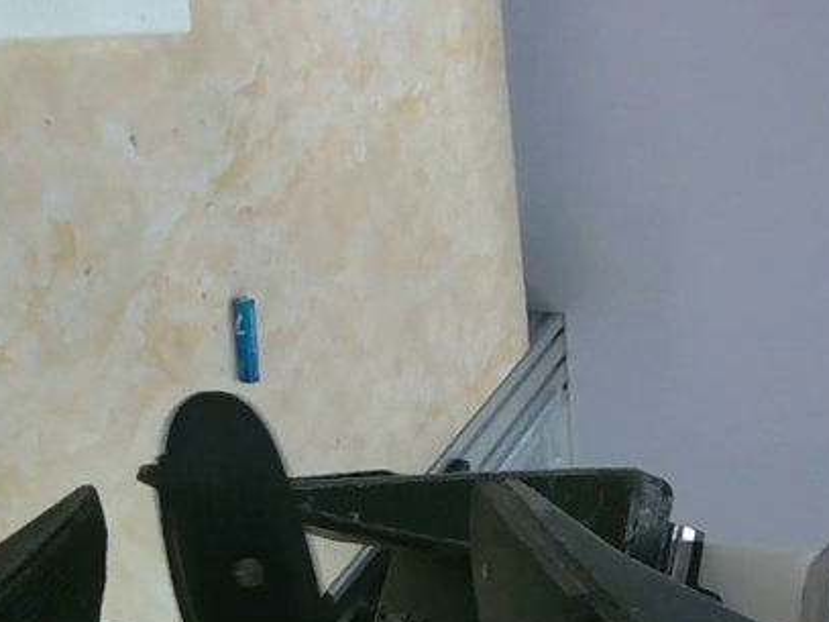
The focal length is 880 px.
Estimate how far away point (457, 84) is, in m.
0.596
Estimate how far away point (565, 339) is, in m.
0.822
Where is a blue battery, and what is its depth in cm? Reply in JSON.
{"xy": [245, 341], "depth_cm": 44.6}
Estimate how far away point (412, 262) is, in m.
0.583
